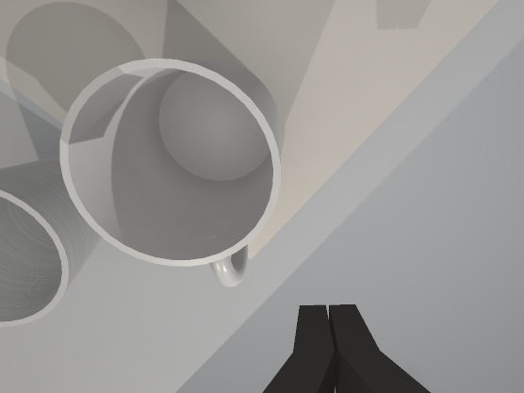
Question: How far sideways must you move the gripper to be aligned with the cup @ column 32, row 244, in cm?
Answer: 17.2 cm left.

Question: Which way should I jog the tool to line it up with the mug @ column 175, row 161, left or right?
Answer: Left.

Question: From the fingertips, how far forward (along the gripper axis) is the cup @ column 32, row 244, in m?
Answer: 0.096 m.

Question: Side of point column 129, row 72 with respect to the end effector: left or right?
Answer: Left.

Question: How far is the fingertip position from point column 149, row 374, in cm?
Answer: 25.8 cm.

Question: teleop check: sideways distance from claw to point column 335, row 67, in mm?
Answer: 15 mm right.

